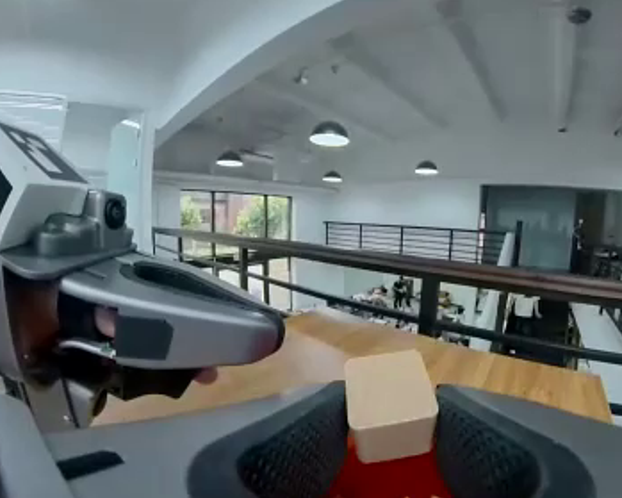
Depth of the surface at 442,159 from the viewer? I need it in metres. Approximately 5.998m.
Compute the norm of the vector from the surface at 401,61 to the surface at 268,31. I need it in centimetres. Approximately 304.4cm.
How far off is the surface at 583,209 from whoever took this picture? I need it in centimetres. Approximately 421.9cm.
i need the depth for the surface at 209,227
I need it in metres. Approximately 7.551m.
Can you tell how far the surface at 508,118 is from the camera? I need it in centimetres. Approximately 454.6cm.
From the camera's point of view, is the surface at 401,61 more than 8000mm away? Nope.
